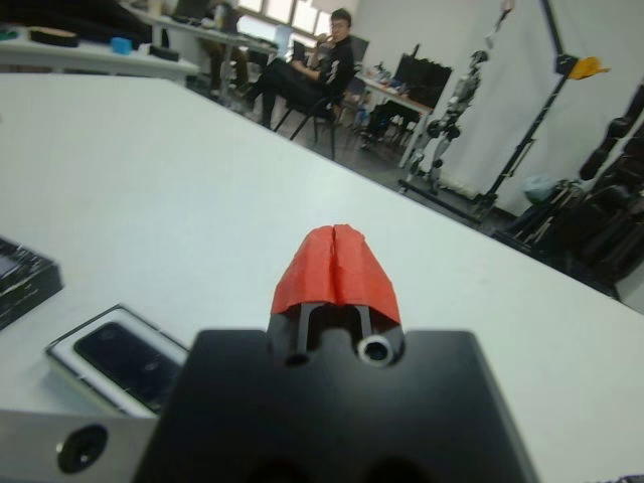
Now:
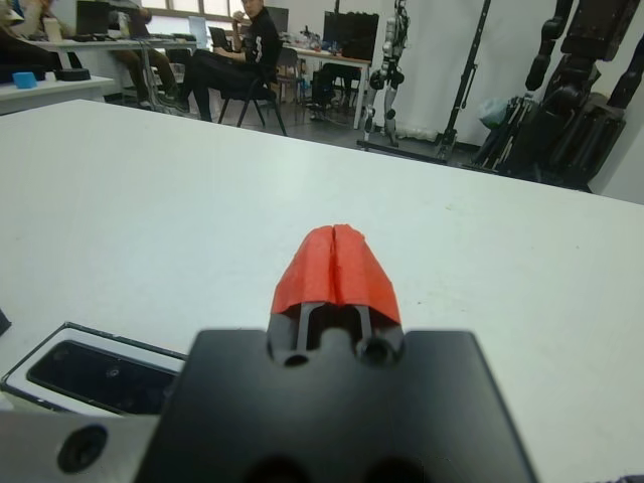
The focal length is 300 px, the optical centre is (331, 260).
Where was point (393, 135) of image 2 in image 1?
[435, 183]
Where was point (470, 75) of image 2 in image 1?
[525, 148]
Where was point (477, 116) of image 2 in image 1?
[522, 187]
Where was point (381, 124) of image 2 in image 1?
[426, 170]
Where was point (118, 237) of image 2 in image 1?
[175, 228]
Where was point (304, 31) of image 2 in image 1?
[378, 66]
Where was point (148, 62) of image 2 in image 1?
[229, 57]
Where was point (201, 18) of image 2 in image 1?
[288, 29]
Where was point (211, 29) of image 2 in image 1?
[294, 42]
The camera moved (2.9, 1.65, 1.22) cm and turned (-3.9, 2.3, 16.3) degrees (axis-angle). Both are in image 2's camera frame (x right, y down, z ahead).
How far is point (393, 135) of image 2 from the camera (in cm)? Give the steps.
Same point in image 1: (435, 183)
Lens distortion: small
Corrected for the turn = (435, 183) rotated by (3.9, -2.3, -16.3) degrees = (395, 137)
Shift in x = 395 - 393 = 2 px, too small to triangulate
Depth by eye: about 310.8 cm
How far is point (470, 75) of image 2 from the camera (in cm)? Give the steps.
Same point in image 1: (525, 148)
Lens distortion: small
Corrected for the turn = (525, 148) rotated by (3.9, -2.3, -16.3) degrees = (473, 78)
Shift in x = 473 - 470 = 3 px, too small to triangulate
Depth by eye: about 280.5 cm
